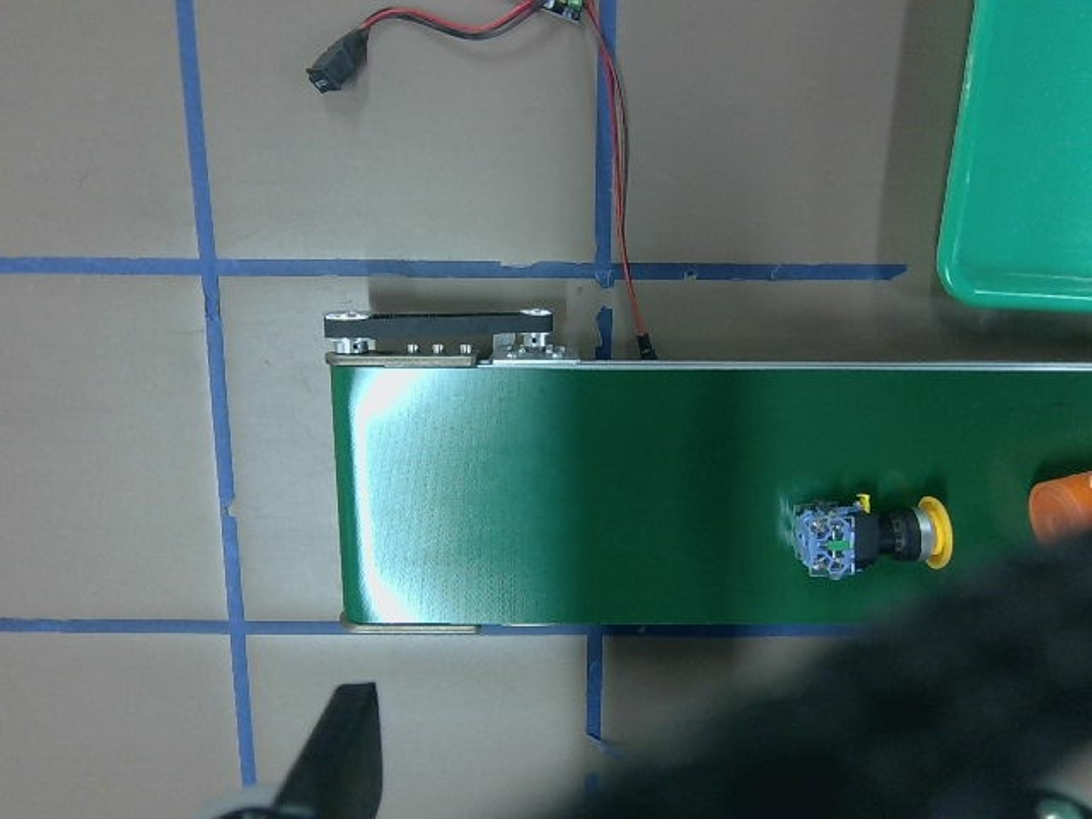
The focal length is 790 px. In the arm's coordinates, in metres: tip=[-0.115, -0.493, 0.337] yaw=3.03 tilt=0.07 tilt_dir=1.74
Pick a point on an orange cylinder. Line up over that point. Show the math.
Orange cylinder: pixel (1060, 504)
Going straight down, the gripper lands at: (566, 427)
Offset right in the image ≈ 0.269 m
Offset up in the image ≈ -0.046 m
Image right, in the arm's axes = (cos(yaw), sin(yaw)) = (cos(3.03), sin(3.03)) = (-0.994, 0.111)
Image up, in the arm's axes = (-sin(yaw), cos(yaw)) = (-0.111, -0.994)
Move = offset right × image right + offset up × image up = 0.269 × (-0.994, 0.111) + (-0.046) × (-0.111, -0.994) = (-0.262, 0.076) m
Target = tip + move = (-0.115, -0.493) + (-0.262, 0.076) = (-0.377, -0.417) m
Length of the move = √((-0.262)² + 0.076²) = 0.273 m
Lined up to begin with (within 0.02 m)? 0.273 ≥ 0.02, so no
